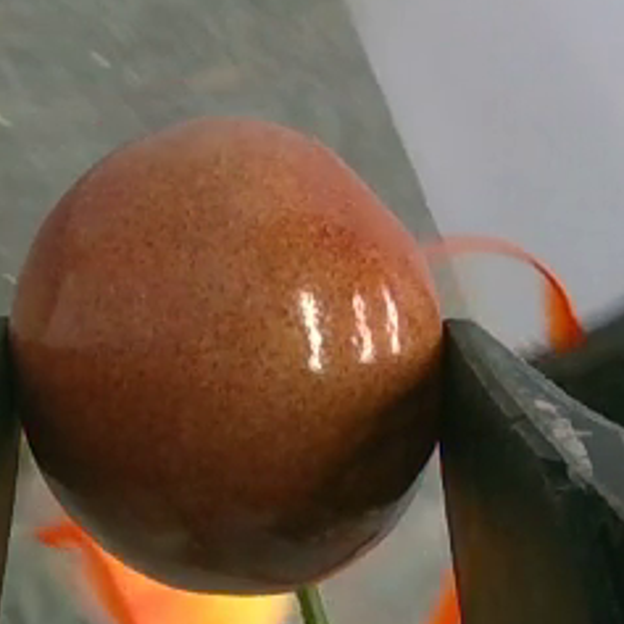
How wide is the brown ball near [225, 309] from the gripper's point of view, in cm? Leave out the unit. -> 5.3
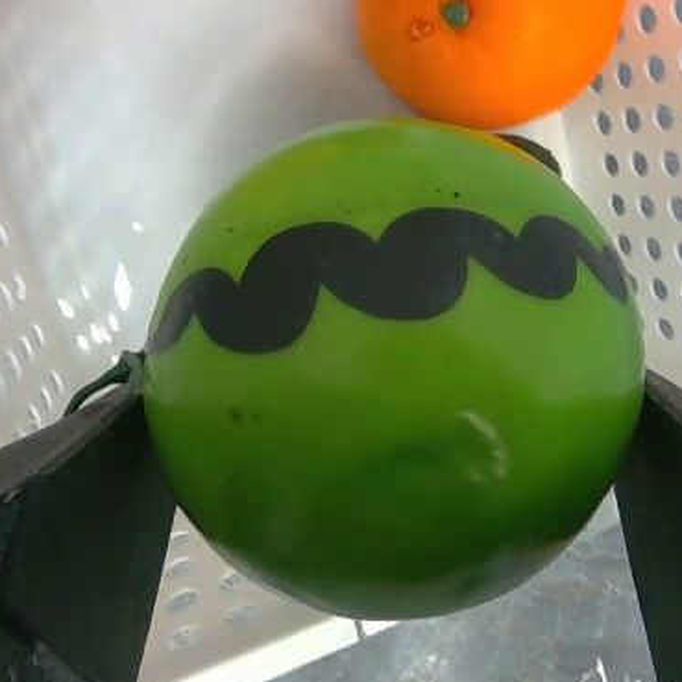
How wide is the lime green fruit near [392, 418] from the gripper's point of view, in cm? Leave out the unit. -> 7.1
